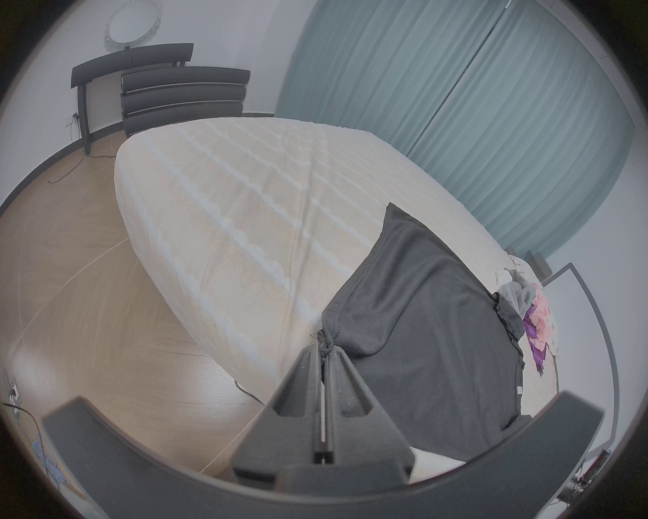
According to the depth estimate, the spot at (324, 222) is 26 cm from the camera.
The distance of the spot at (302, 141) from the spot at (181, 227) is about 41 cm.
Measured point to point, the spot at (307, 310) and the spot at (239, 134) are 43 cm apart.
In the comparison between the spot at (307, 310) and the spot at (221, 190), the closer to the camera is the spot at (307, 310).
